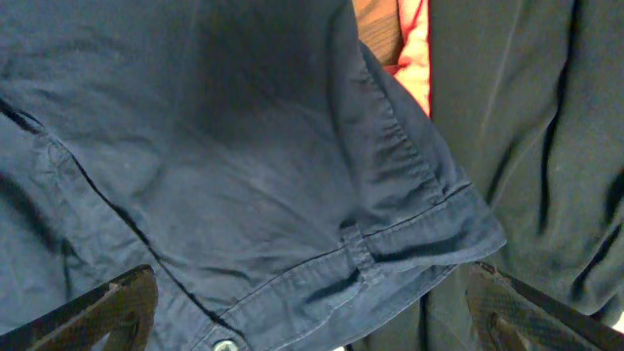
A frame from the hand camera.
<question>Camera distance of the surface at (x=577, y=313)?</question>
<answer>Approximately 0.064 metres</answer>
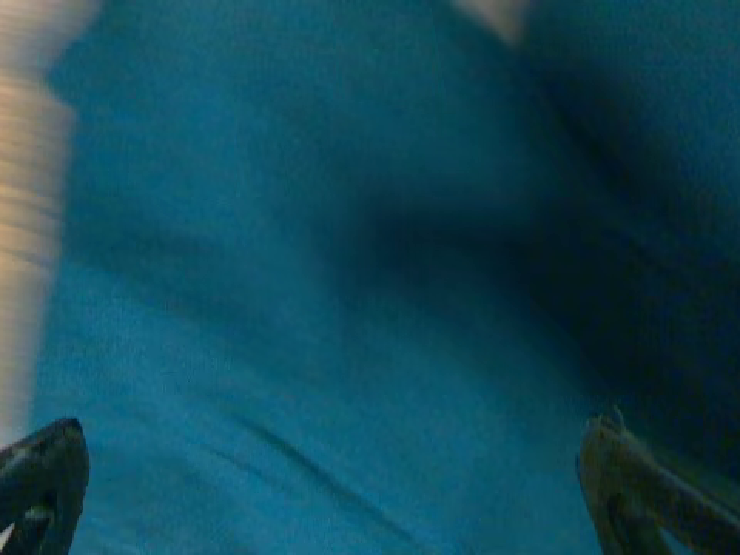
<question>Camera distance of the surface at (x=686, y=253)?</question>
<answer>Approximately 0.255 metres</answer>
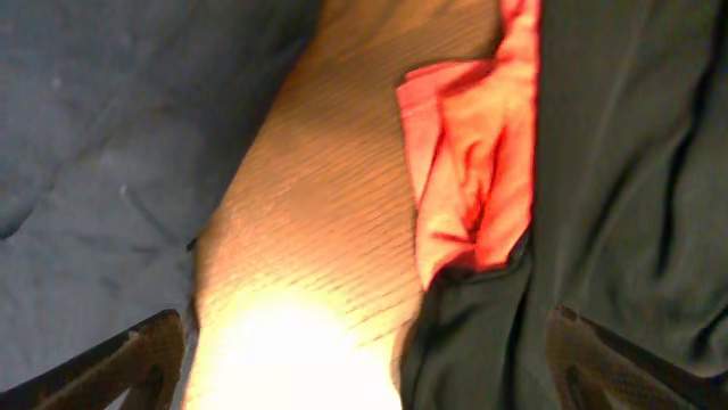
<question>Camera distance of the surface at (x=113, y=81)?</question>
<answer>Approximately 0.215 metres</answer>
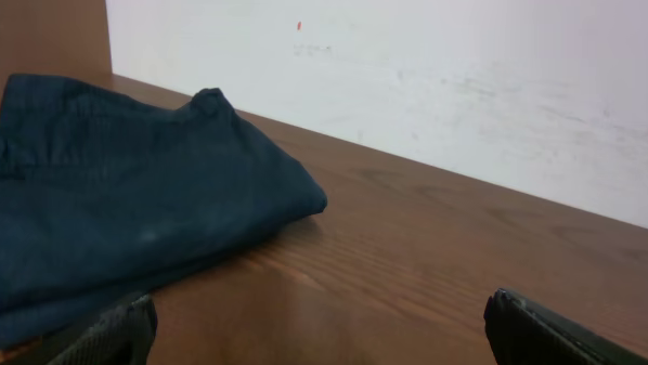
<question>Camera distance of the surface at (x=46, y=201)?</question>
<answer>Approximately 0.237 metres</answer>
